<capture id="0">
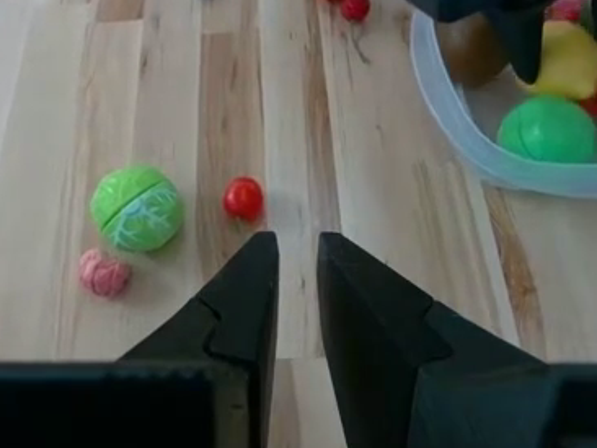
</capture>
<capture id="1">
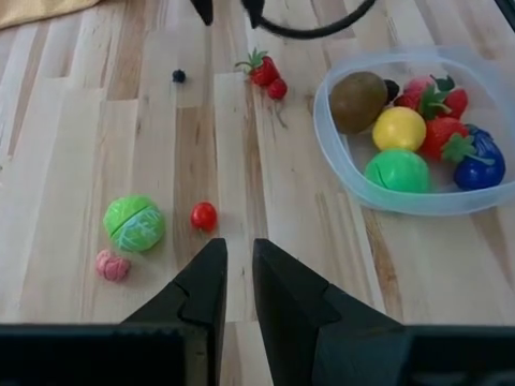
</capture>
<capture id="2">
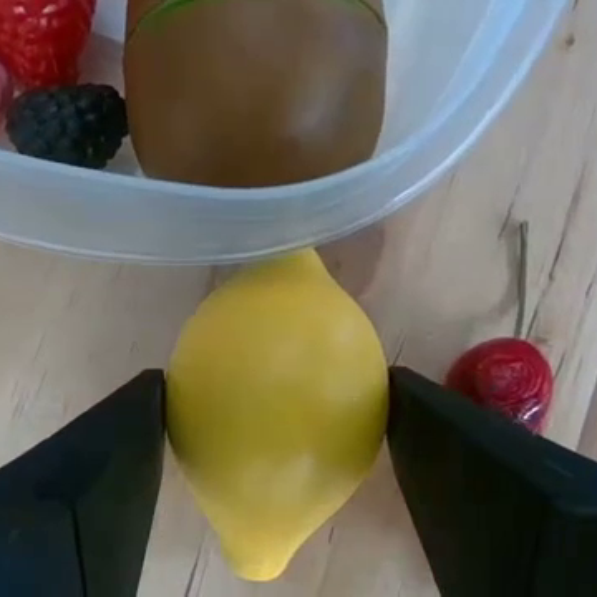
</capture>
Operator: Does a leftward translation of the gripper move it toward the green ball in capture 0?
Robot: Yes
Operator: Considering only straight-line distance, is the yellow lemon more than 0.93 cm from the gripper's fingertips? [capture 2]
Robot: Yes
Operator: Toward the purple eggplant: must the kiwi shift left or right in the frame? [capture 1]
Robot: Right
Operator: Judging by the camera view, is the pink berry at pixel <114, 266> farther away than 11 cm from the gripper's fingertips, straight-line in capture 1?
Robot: Yes
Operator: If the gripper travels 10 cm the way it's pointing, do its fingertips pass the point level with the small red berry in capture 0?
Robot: No
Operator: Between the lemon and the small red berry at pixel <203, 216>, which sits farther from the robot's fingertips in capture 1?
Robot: The lemon
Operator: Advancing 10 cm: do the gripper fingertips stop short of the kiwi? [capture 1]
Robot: Yes
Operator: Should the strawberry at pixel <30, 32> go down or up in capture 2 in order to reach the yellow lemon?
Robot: Down
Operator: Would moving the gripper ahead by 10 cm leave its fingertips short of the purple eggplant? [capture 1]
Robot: Yes
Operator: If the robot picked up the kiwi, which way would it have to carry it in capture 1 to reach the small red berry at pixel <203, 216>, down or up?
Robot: Down
